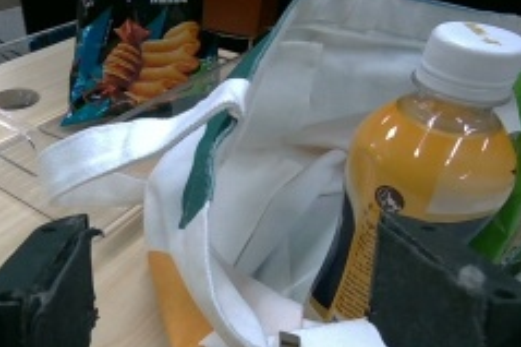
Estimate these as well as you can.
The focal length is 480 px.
> Planning a pinch grasp on the white cap seen at (487,53): how wide is it? Reply in plain English.
I'd say 2.9 cm.
